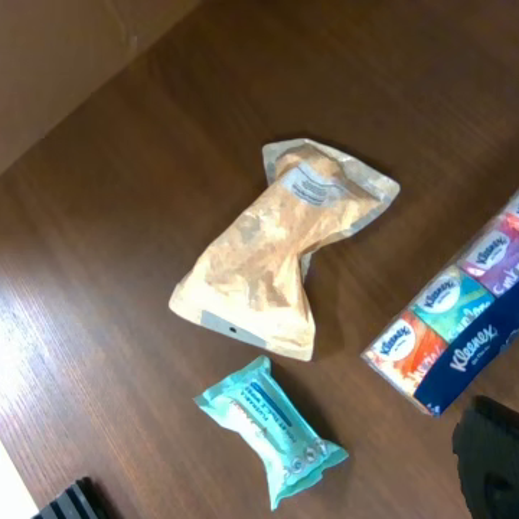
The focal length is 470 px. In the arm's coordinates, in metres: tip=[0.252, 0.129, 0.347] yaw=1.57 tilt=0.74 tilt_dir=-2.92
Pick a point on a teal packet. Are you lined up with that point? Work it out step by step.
Teal packet: at (247, 402)
Going straight down, the gripper lands at: (306, 395)
Offset right in the picture ≈ -0.050 m
Offset up in the picture ≈ -0.005 m
Picture right, in the arm's axes = (cos(yaw), sin(yaw)) = (cos(1.57), sin(1.57)) = (0.001, 1.000)
Picture up, in the arm's axes = (-sin(yaw), cos(yaw)) = (-1.000, 0.001)
Move = offset right × picture right + offset up × picture up = -0.050 × (0.001, 1.000) + (-0.005) × (-1.000, 0.001) = (0.005, -0.050) m
Target = tip + move = (0.252, 0.129) + (0.005, -0.050) = (0.257, 0.079) m
Distance to move = √(0.005² + (-0.050)²) = 0.050 m
Lined up (within 0.02 m)? 0.050 ≥ 0.02, so no
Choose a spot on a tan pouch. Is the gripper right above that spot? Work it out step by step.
Tan pouch: at (240, 294)
Going straight down, the gripper lands at: (306, 395)
Offset right in the picture ≈ -0.059 m
Offset up in the picture ≈ 0.093 m
Picture right, in the arm's axes = (cos(yaw), sin(yaw)) = (cos(1.57), sin(1.57)) = (0.001, 1.000)
Picture up, in the arm's axes = (-sin(yaw), cos(yaw)) = (-1.000, 0.001)
Move = offset right × picture right + offset up × picture up = -0.059 × (0.001, 1.000) + 0.093 × (-1.000, 0.001) = (-0.093, -0.059) m
Target = tip + move = (0.252, 0.129) + (-0.093, -0.059) = (0.159, 0.070) m
Distance to move = √((-0.093)² + (-0.059)²) = 0.110 m
Lined up (within 0.02 m)? 0.110 ≥ 0.02, so no
